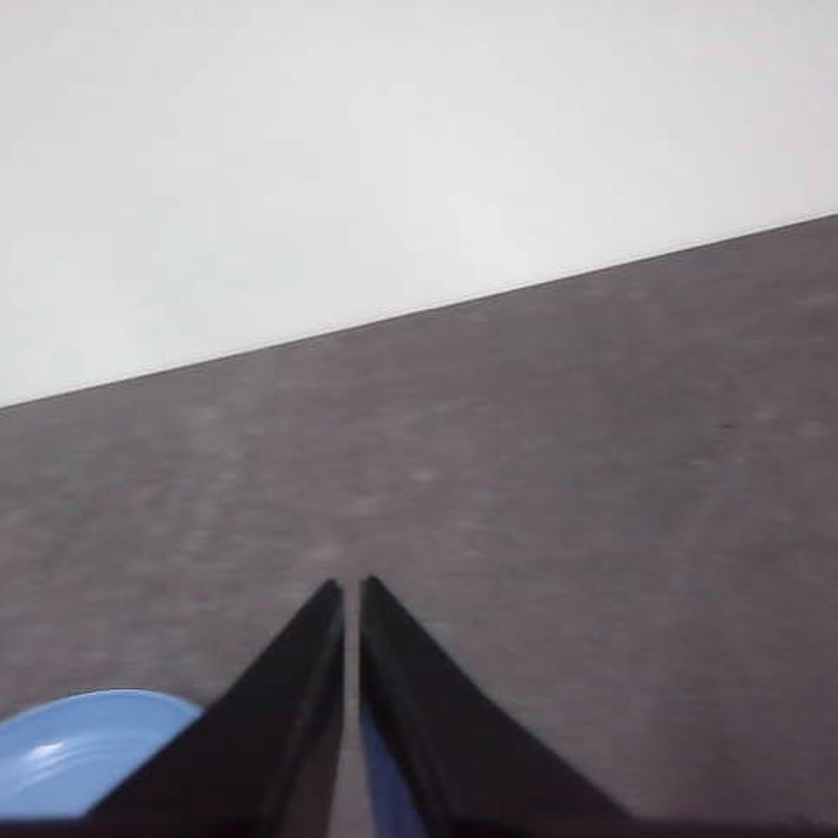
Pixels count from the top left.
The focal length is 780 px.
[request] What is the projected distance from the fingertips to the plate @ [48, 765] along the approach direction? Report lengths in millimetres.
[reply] Estimated 190 millimetres.
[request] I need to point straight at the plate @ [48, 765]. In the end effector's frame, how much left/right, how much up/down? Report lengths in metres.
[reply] It's 0.144 metres left and 0.222 metres down.
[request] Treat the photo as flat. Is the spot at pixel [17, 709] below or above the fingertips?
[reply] In the photo, the spot at pixel [17, 709] is below the fingertips.
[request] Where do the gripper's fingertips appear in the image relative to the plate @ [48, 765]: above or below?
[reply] In the image, the gripper's fingertips are above the plate @ [48, 765].
